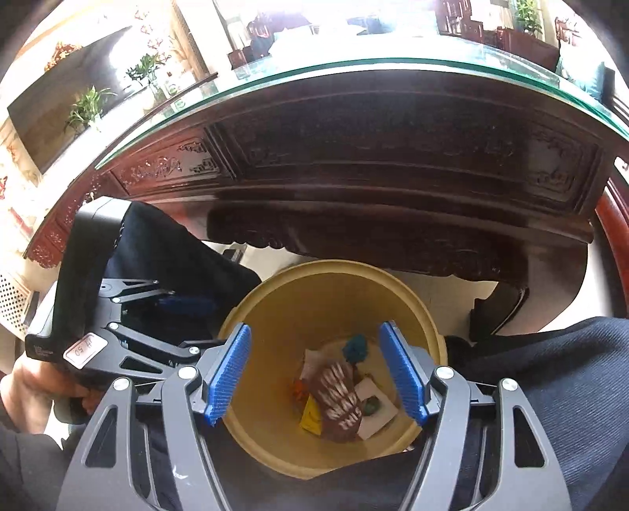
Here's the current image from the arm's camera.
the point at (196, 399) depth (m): 0.06
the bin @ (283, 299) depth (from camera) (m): 0.36
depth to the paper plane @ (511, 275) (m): Not in this picture.
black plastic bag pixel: Not found.
